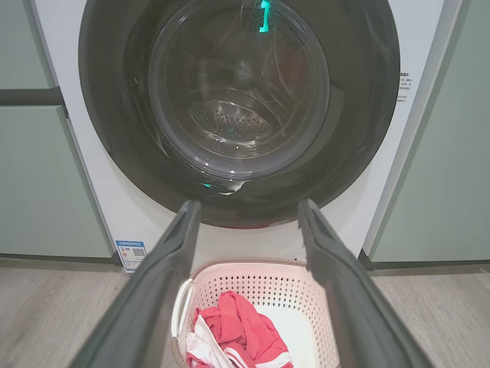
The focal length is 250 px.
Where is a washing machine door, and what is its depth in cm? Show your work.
Location: (364, 102)
Endpoints: (89, 114), (392, 114)
Span in the image = 392 − 89 = 303 px
Physical span ≈ 47.9 cm
Depth = focal length × physical span ÷ span in the image = 250 × 47.9 ÷ 303 = 39.5 cm
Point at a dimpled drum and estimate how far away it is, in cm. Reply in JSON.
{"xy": [231, 123], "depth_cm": 47.6}
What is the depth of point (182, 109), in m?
0.460
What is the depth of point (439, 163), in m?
0.493
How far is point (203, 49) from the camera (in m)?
0.404
